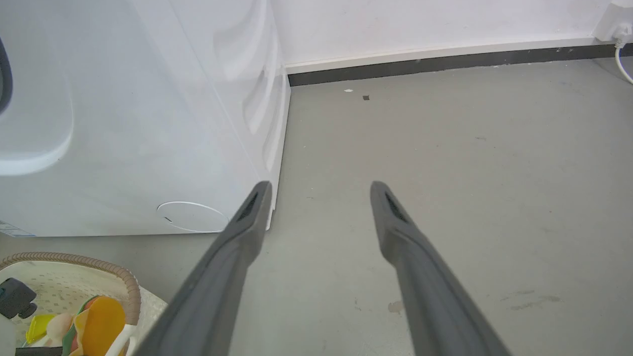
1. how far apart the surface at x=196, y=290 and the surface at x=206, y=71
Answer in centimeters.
Just about 26.1 cm.
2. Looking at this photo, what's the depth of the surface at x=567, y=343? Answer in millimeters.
314 mm or so.
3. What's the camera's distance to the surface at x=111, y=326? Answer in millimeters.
I'd estimate 356 mm.
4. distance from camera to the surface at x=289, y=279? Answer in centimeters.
It's 42.3 cm away.
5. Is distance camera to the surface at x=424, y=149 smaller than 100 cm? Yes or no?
Yes.
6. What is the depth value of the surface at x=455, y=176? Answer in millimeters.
The camera is 505 mm from the surface at x=455, y=176.
